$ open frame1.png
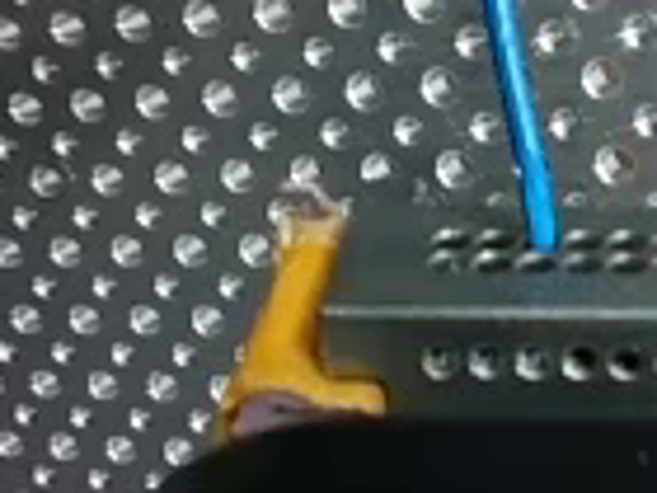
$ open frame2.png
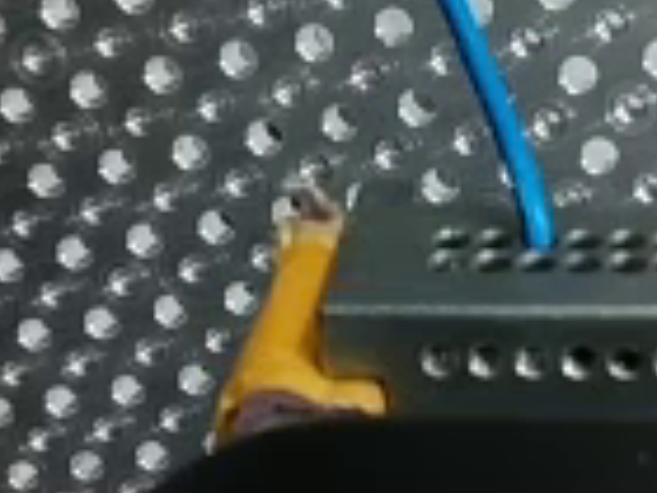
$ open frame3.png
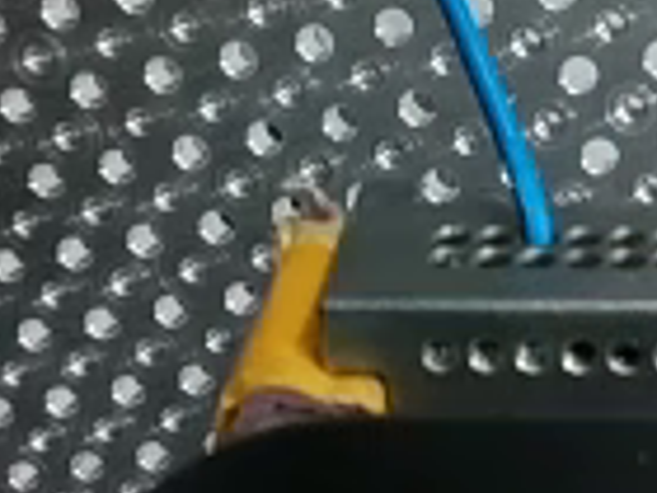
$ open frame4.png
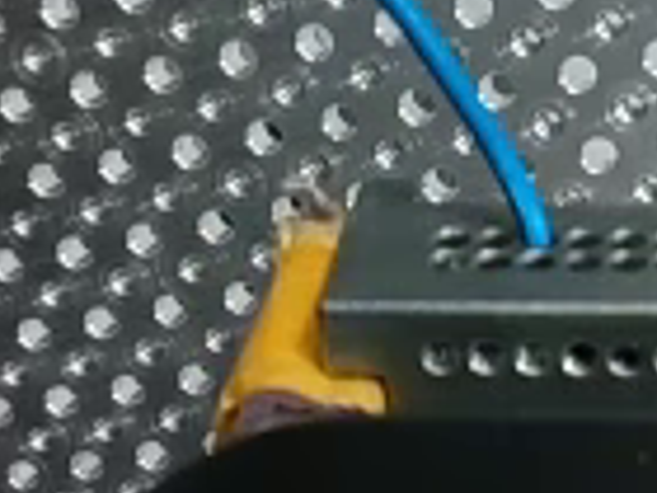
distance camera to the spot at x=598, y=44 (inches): 12.4
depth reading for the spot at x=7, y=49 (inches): 14.3
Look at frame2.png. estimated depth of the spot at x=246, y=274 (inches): 14.5
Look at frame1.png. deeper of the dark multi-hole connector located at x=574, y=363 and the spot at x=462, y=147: spot at x=462, y=147
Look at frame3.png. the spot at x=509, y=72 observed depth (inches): 12.8
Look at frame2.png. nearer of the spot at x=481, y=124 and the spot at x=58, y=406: spot at x=481, y=124
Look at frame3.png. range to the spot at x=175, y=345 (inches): 15.1
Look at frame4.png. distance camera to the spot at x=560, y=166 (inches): 13.0
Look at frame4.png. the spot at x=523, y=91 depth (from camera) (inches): 12.8
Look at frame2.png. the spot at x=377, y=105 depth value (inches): 13.3
